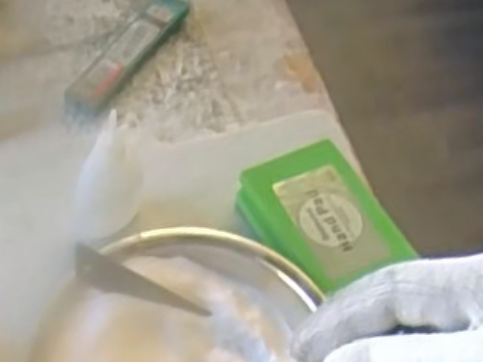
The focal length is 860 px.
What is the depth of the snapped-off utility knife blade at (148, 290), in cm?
43.6
